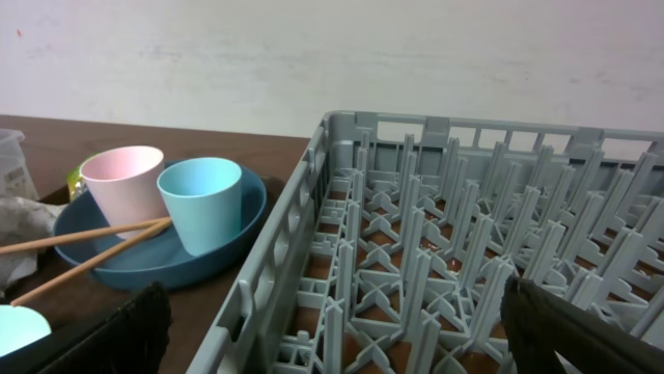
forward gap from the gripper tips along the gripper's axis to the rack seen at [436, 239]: 24 cm
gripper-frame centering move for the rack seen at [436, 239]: Right: 11 cm, then down: 13 cm
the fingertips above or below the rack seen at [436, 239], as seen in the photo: Below
